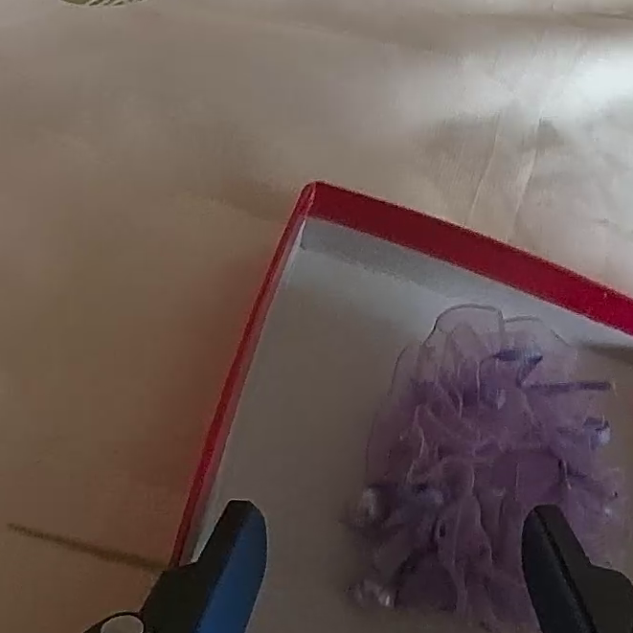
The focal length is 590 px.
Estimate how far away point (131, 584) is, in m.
0.125
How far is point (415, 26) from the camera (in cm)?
20.2
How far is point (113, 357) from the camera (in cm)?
14.5
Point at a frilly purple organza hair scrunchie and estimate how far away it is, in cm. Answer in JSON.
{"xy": [486, 429], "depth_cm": 13.9}
